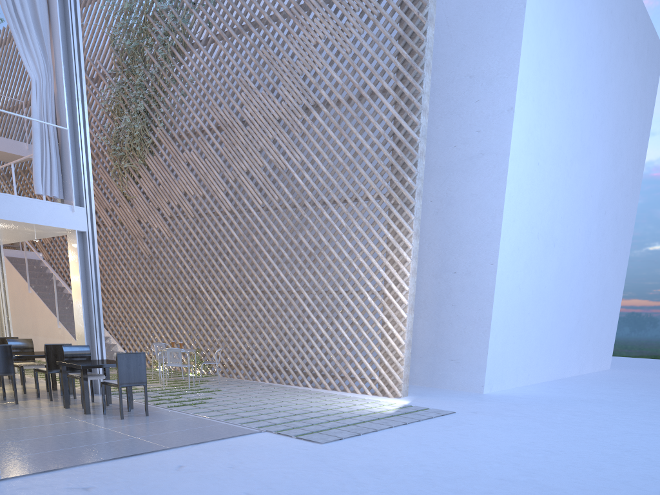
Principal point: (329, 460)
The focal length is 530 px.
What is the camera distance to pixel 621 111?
22.4 ft

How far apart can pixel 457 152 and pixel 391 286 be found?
163 centimetres

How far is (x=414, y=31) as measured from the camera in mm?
4109

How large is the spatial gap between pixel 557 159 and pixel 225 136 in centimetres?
340

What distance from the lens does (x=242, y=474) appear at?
7.60 feet

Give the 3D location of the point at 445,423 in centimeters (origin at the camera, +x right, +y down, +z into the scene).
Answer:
(79, -26, 366)

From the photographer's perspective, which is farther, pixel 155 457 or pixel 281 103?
pixel 281 103

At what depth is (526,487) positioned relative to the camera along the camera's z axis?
228cm

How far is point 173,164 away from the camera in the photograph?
564 cm

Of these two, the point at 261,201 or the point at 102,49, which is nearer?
the point at 261,201

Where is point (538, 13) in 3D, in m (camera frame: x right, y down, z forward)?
(1.81, -3.88, 4.60)

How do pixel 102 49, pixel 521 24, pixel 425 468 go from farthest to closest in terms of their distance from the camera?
1. pixel 102 49
2. pixel 521 24
3. pixel 425 468

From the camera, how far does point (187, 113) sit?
5.46 metres

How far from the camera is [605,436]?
11.2 feet

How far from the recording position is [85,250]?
403 centimetres

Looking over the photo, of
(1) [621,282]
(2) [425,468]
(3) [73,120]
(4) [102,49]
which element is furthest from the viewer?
(1) [621,282]

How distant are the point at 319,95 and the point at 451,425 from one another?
3.24 metres

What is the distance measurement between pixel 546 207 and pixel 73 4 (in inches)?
176

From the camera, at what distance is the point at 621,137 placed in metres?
7.02

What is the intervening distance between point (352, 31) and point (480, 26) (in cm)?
126

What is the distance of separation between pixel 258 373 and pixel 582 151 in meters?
4.48

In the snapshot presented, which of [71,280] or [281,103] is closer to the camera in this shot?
[71,280]

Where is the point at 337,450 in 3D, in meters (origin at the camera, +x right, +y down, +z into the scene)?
(0.04, -0.06, 2.81)
